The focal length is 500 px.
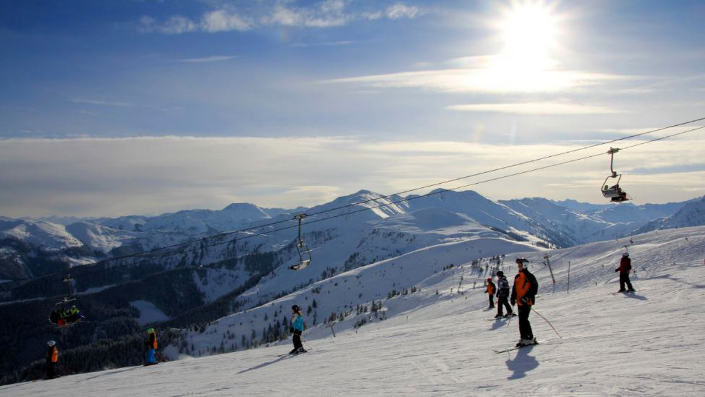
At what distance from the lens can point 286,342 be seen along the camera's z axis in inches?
2393

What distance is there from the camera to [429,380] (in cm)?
1220

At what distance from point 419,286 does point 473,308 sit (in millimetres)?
36437

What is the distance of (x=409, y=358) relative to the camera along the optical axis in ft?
52.6

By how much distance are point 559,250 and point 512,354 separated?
50.1 metres

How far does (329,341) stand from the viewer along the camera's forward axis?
26734 mm

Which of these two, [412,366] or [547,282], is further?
[547,282]

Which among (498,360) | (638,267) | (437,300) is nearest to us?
(498,360)

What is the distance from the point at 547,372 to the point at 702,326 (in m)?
5.41

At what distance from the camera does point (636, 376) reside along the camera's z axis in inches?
373

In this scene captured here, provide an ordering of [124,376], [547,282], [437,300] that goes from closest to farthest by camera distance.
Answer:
[124,376] → [547,282] → [437,300]

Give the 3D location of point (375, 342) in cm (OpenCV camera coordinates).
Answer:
(101, 630, 2184)

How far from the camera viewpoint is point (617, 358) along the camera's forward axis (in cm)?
1137

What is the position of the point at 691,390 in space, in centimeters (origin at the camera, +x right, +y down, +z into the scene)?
(555, 315, 819)

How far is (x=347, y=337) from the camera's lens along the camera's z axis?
27.4 m

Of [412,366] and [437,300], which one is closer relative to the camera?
[412,366]

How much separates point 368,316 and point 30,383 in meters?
41.2

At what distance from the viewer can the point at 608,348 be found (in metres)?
12.6

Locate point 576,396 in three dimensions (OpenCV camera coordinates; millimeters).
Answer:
(3963, 3496, 8836)

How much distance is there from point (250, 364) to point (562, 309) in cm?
1380

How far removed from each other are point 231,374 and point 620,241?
46.7 m

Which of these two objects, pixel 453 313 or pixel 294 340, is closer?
pixel 294 340

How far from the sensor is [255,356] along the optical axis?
23.6m
